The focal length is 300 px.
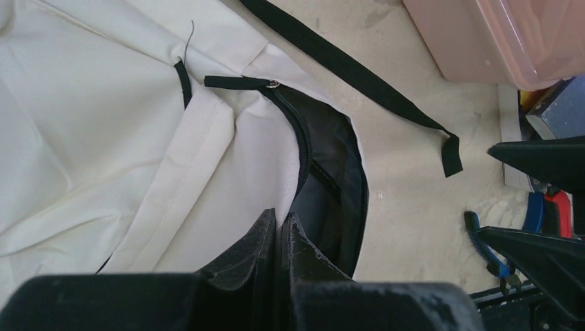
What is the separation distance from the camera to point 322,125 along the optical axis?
0.800 feet

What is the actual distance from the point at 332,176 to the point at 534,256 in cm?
14.9

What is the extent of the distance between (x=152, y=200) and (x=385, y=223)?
267mm

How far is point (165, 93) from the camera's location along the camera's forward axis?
0.269m

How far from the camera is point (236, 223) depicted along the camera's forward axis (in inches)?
11.90

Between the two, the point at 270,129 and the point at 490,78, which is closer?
the point at 270,129

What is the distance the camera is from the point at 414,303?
0.031 metres

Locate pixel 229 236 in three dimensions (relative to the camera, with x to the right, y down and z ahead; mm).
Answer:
(-69, 72, 306)

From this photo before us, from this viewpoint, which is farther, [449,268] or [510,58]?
[449,268]

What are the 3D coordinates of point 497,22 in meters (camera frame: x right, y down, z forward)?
(0.157, -0.113, 0.229)

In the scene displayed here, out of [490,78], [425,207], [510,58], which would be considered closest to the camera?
[510,58]

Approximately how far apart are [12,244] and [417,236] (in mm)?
422

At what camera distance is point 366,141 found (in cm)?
34.6

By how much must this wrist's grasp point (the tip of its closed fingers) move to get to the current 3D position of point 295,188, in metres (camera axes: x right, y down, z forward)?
(0.007, -0.014, 0.002)

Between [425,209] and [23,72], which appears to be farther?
[425,209]

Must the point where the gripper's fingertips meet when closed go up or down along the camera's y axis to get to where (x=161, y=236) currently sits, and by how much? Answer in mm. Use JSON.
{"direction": "down", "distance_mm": 40}

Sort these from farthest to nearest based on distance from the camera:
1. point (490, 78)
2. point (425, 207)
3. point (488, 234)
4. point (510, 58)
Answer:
point (425, 207) → point (490, 78) → point (510, 58) → point (488, 234)

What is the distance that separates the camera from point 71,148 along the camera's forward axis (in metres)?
0.258

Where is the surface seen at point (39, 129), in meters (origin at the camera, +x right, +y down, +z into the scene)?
(-0.216, -0.032, 0.248)

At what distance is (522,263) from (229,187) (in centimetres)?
24.1

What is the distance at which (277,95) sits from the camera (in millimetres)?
218

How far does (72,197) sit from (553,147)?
1.276ft

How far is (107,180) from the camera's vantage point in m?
0.266

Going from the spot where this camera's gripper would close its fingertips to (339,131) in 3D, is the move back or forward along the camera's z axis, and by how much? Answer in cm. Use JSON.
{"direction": "forward", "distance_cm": 9.6}

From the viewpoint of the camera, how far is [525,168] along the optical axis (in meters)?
0.234

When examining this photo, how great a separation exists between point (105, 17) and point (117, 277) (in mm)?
288

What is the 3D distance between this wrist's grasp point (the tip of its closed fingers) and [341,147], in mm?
116
